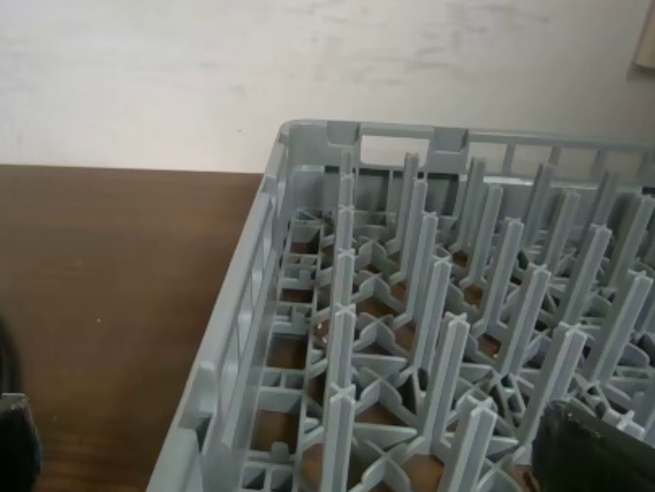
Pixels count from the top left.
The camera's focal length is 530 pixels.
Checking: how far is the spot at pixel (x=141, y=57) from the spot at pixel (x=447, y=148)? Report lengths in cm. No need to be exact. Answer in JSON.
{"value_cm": 34}
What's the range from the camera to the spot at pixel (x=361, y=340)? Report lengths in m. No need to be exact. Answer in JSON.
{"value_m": 0.35}
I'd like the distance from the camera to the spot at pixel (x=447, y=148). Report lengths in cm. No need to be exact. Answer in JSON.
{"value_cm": 47}
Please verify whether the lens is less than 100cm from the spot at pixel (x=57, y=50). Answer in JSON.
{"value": true}
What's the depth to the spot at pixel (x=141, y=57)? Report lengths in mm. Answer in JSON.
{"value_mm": 547}
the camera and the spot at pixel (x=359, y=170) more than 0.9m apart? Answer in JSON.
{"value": false}
